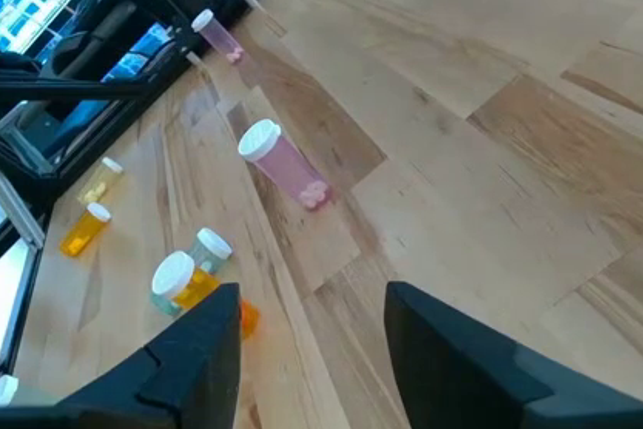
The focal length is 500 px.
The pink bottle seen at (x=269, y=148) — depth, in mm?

284 mm.

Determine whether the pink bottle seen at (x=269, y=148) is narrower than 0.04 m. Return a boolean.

True

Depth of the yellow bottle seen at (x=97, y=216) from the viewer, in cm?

54.6 cm.

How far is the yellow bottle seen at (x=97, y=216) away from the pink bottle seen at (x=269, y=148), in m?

0.326 m.

